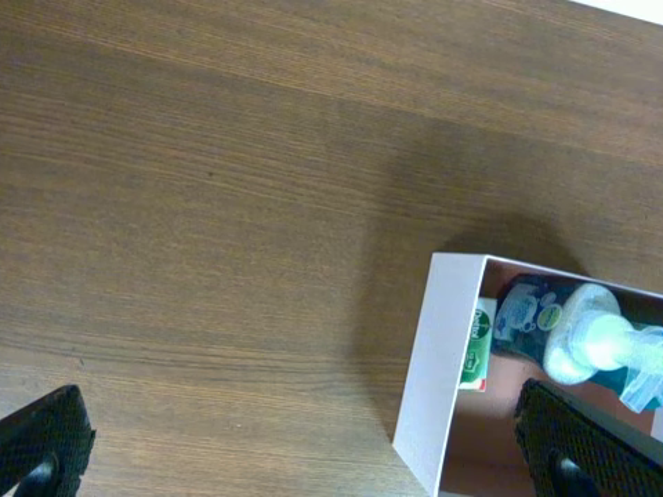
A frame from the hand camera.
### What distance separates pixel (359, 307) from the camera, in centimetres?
around 42 centimetres

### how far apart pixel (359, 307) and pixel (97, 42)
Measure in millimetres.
around 329 millimetres

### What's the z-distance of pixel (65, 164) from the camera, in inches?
around 15 inches

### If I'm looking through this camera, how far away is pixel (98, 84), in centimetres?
around 37 centimetres

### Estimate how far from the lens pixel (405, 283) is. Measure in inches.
around 17 inches

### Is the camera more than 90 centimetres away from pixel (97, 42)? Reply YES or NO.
NO

